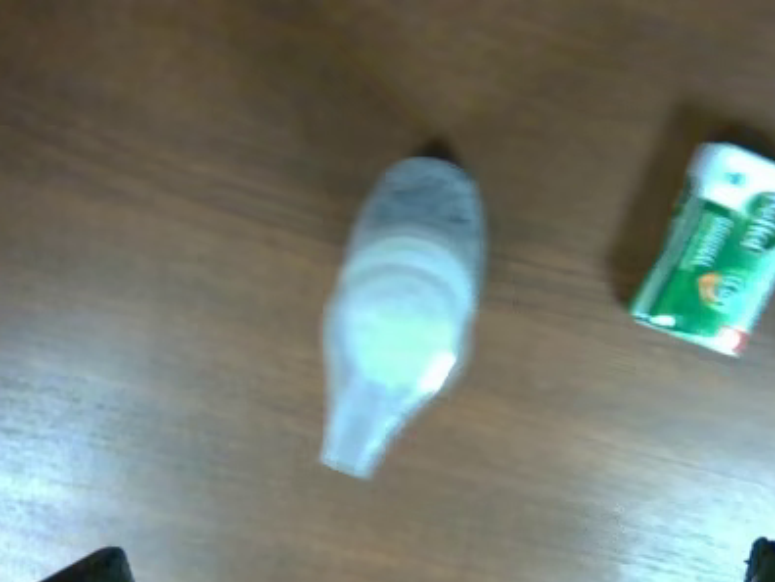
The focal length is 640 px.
Someone behind the camera is looking at the bottle at (402, 304). Which way should they turn their head to see the green Dettol soap pack at (750, 202), right or left? -> Right
If the green Dettol soap pack at (750, 202) tows the bottle at (402, 304) behind it, which way is the pair heading in the image, right or left? -> Right
Assuming the bottle at (402, 304) and the green Dettol soap pack at (750, 202) were identical in real size, which would cover fewer pixels, the bottle at (402, 304) or the green Dettol soap pack at (750, 202)? -> The green Dettol soap pack
